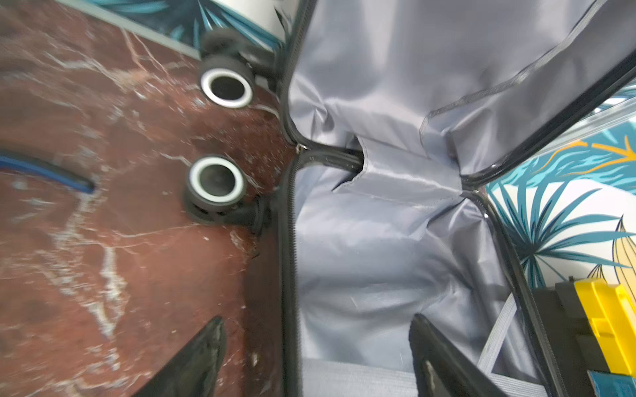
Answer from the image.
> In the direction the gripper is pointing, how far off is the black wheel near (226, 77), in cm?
17.5 centimeters in the pointing direction.
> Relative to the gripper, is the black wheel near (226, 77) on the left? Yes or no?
Yes.
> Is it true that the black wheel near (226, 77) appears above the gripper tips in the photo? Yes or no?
Yes.
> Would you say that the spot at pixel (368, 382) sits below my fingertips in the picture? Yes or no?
Yes.
